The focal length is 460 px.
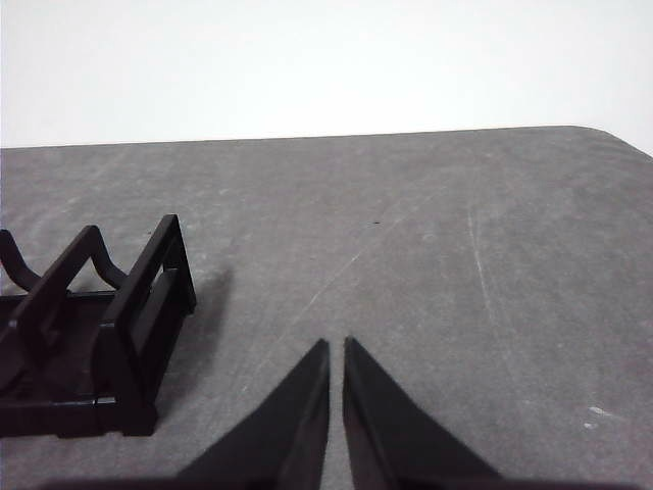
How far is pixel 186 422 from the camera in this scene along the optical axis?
263 millimetres

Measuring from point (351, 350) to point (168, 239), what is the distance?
221 mm

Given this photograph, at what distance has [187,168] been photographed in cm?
60.5

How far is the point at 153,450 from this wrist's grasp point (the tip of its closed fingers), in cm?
17.7

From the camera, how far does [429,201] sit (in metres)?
0.506

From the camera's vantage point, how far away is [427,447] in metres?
0.072

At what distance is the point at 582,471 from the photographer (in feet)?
0.759

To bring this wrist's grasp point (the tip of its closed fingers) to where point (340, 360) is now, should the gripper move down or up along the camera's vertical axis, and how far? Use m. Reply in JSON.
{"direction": "down", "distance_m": 0.047}

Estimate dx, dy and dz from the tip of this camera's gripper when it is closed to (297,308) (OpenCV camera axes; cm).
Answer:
(-2.9, 2.0, 22.6)

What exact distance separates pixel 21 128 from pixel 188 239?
17.30 inches

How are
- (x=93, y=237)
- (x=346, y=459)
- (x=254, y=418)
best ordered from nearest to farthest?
(x=254, y=418), (x=346, y=459), (x=93, y=237)

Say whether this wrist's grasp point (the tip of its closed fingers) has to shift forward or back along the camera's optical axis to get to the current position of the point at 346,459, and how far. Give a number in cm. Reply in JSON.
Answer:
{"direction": "forward", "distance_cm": 11.7}

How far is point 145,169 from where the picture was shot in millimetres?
604

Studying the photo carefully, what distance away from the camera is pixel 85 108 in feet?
2.227

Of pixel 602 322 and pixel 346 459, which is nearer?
pixel 346 459

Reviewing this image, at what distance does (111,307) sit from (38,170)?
48.9 cm

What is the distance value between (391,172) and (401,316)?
286mm

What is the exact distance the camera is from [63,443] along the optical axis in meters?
0.252

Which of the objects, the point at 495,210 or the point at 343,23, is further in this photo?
the point at 343,23

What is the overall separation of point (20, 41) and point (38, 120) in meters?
0.111

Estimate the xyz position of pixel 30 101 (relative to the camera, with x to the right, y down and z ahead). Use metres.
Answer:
(-0.442, -0.206, 0.669)

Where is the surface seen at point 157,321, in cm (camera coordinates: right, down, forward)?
(-10.7, 4.7, 28.0)

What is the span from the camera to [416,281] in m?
0.376

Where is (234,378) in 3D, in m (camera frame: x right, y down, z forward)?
(-0.063, 0.085, 0.290)

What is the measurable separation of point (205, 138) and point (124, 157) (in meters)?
0.121

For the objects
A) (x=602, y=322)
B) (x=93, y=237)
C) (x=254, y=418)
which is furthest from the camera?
(x=602, y=322)

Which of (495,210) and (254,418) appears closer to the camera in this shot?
(254,418)
